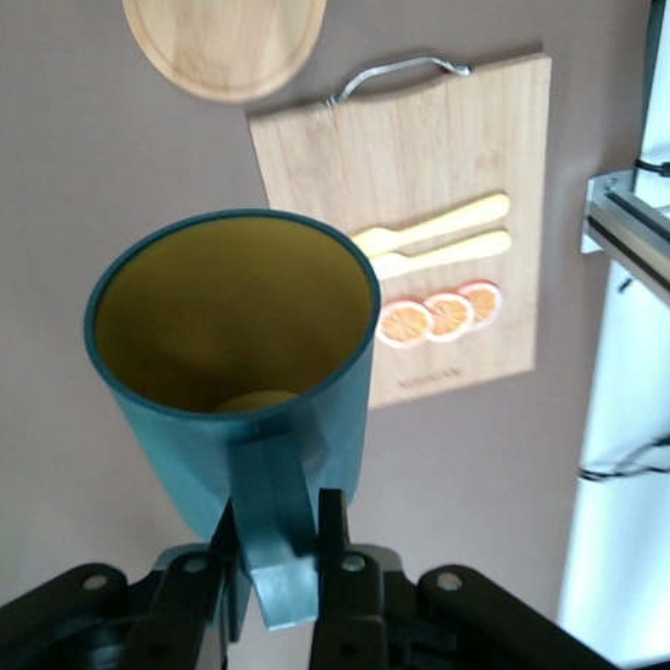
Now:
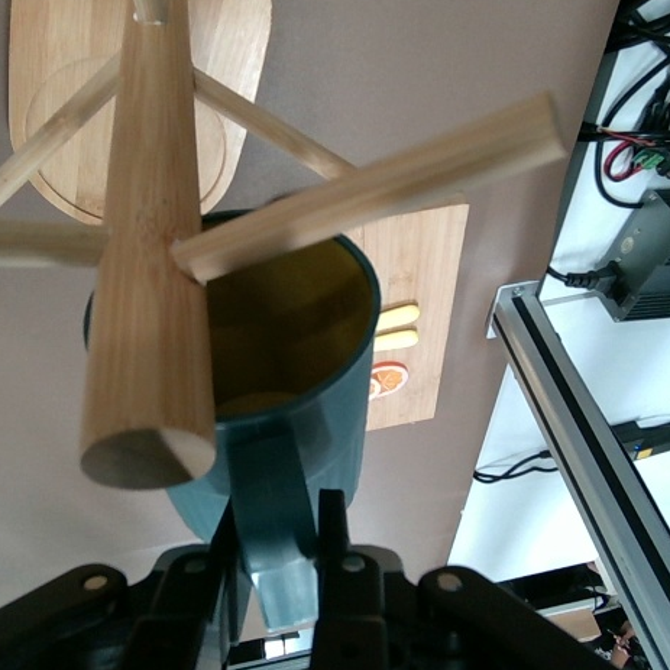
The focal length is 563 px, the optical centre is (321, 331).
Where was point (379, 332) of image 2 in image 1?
[466, 234]
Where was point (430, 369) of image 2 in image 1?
[524, 293]
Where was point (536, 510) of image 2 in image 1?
[661, 538]
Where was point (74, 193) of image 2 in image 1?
[172, 47]
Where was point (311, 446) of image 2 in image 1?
moved
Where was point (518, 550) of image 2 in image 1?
[642, 609]
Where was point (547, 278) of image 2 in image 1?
[640, 172]
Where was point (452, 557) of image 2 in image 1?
[563, 613]
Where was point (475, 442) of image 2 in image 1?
[579, 418]
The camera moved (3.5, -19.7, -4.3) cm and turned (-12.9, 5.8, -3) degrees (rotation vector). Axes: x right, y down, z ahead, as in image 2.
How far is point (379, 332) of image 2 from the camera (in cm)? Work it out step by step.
Match in image 1: (466, 234)
Lens distortion: small
Without the rotation = (466, 234) rotated by (12.9, -5.8, 3) degrees = (422, 106)
Disparity in y = 106 - 332 = -226 px
Pixels from centre = 106 - 331 = -225 px
Depth = (focal length × move down - pixels from centre × move ahead) / disparity = (563 × (-19.7) - (-225) × (-4.3)) / (-226) = (-11091.1 - 967.5) / (-226) = -12058.6 / (-226) = 53.4 cm
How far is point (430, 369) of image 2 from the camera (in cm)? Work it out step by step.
Match in image 1: (524, 293)
Lens distortion: small
Without the rotation = (524, 293) rotated by (12.9, -5.8, 3) degrees = (473, 174)
Disparity in y = 174 - 369 = -195 px
Pixels from centre = 174 - 331 = -157 px
Depth = (focal length × move down - pixels from centre × move ahead) / disparity = (563 × (-19.7) - (-157) × (-4.3)) / (-195) = (-11091.1 - 675.1) / (-195) = -11766.2 / (-195) = 60.3 cm
